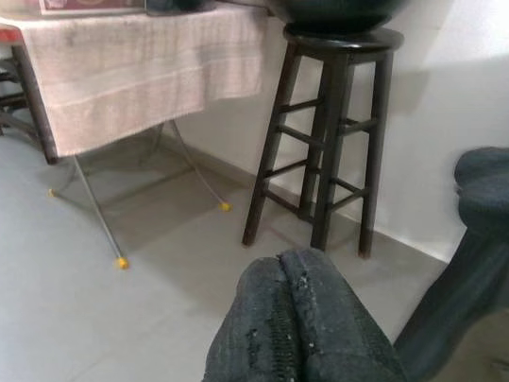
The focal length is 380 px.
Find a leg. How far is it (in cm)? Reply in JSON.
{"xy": [292, 57], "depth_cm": 87.0}
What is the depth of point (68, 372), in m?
0.83
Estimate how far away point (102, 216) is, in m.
1.15
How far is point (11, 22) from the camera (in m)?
0.62
